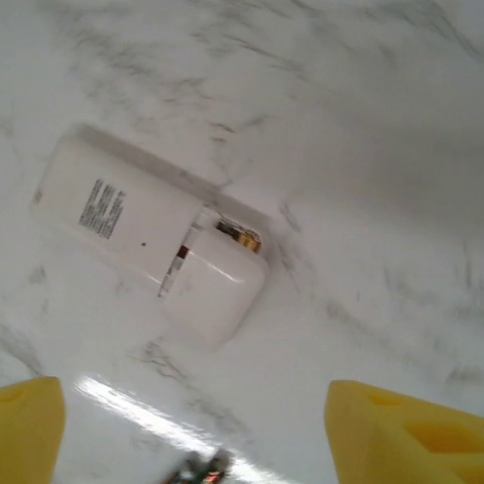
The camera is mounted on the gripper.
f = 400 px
<question>Advance the TCP 6 inches along its approach direction: would it remain short of the cover near column 213, row 287?</question>
<answer>no</answer>
<question>Advance the TCP 2.6 inches along its approach direction: would it remain short of the white remote near column 134, row 224?</question>
<answer>yes</answer>
<question>Advance the TCP 1 inch along its approach direction: would it remain short of the loose battery near column 202, row 470?</question>
<answer>yes</answer>
<question>How much lateral travel brings the tool tip in line with the white remote near column 134, row 224 (inches)?</question>
<answer>1.2 left</answer>
<question>End effector frame, image vertical: up or down toward the loose battery near column 202, row 470?</question>
<answer>down</answer>
